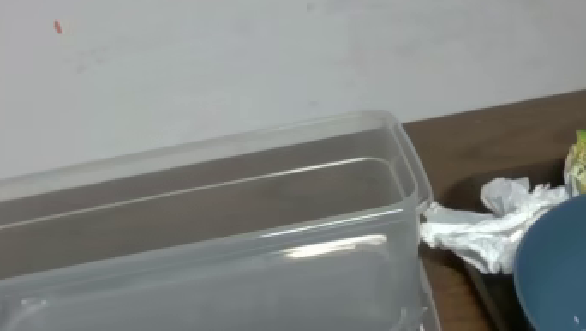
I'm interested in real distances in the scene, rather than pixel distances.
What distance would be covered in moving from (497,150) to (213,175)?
0.279 meters

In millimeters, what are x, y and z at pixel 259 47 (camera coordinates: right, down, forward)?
(-33, -118, 582)

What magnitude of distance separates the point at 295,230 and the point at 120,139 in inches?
15.18

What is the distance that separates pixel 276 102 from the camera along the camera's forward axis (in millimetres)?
605

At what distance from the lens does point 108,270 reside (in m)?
0.284

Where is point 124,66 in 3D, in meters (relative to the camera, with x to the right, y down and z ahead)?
(-0.168, -0.098, 0.583)

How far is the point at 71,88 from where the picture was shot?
590 mm

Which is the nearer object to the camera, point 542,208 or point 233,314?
point 233,314

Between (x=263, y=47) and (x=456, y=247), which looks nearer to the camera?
(x=456, y=247)

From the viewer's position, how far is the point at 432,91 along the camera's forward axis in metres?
0.608

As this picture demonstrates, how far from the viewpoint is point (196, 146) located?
0.402 m

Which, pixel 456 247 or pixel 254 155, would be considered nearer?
pixel 456 247

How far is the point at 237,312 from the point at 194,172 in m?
0.132

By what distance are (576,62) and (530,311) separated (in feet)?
1.370

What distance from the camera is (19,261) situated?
418mm

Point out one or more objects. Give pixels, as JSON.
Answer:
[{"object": "clear plastic tub", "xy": [129, 252]}]

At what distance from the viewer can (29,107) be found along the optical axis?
596mm

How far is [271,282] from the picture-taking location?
294mm
